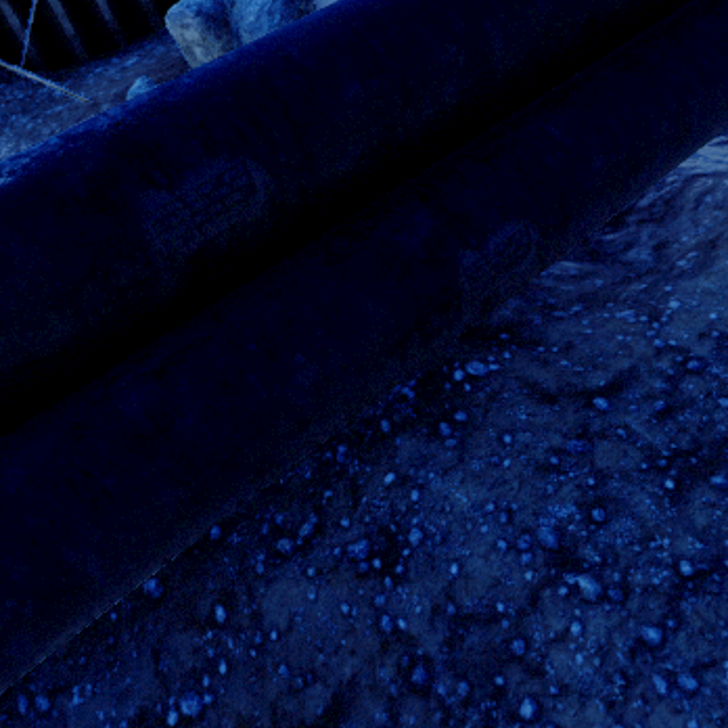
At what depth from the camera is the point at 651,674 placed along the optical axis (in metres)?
2.36

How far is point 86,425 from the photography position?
2187 millimetres

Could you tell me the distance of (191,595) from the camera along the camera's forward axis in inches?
120

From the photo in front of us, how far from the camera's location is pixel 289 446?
95.6 inches

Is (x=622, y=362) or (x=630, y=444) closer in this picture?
(x=630, y=444)

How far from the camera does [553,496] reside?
112 inches

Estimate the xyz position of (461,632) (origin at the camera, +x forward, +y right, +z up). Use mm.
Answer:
(2684, 402, -1099)

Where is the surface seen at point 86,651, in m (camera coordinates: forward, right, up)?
(3.08, -1.26, -1.31)

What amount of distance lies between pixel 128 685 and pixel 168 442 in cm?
150

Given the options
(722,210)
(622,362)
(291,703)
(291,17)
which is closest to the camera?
(291,703)

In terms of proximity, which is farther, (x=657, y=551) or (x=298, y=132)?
(x=657, y=551)

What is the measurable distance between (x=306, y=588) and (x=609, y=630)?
1.27 meters

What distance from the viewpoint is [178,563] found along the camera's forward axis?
3113 millimetres

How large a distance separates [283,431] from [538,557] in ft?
3.92

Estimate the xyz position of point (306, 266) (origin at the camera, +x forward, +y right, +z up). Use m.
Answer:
(2.55, -0.21, 0.36)

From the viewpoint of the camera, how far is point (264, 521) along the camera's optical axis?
3107 millimetres

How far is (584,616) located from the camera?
254 centimetres

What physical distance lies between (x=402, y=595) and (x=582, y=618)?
734mm

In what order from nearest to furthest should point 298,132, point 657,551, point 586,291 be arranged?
point 298,132 < point 657,551 < point 586,291

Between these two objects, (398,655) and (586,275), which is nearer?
(398,655)

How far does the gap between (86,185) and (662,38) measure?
9.26ft

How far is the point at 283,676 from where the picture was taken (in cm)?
287

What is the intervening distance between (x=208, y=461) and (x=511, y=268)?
1462mm
